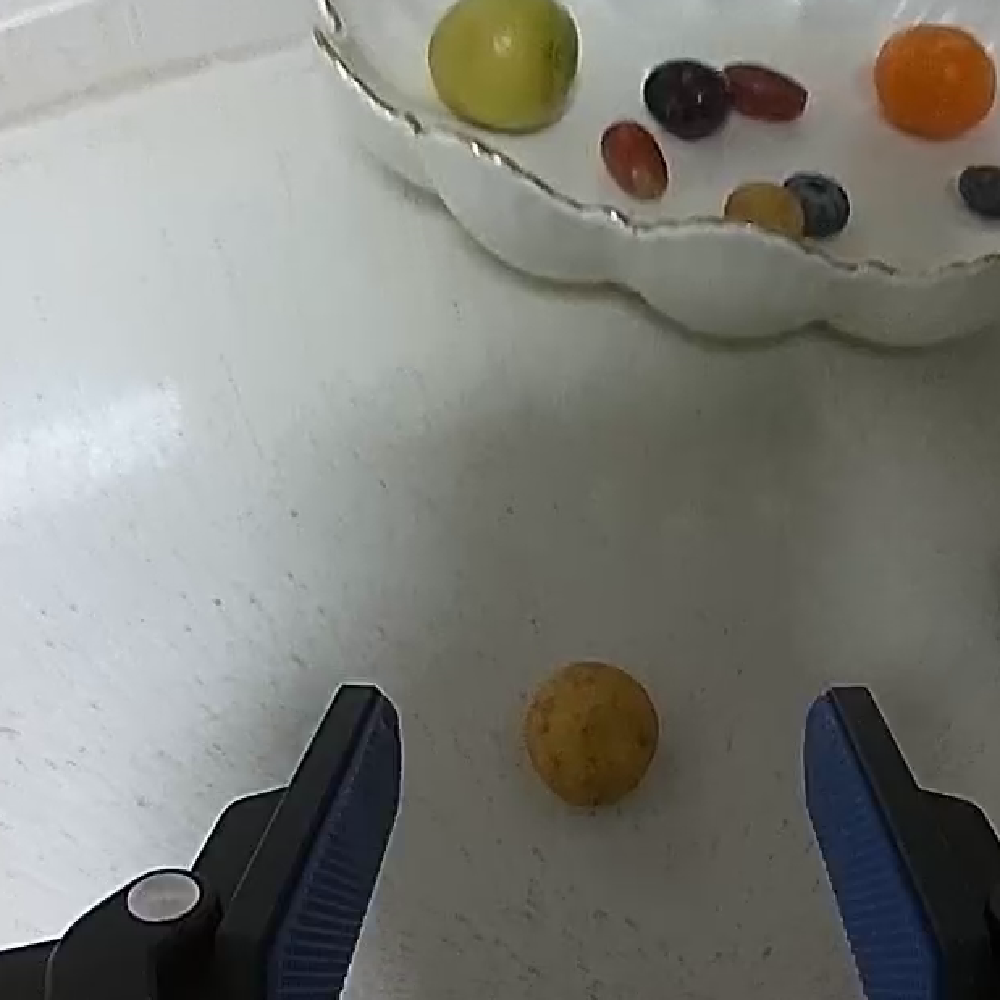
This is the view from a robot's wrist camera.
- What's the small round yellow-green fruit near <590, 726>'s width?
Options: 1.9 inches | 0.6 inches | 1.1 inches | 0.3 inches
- 1.1 inches
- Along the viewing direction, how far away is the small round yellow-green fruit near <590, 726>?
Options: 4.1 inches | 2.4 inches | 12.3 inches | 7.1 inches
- 7.1 inches
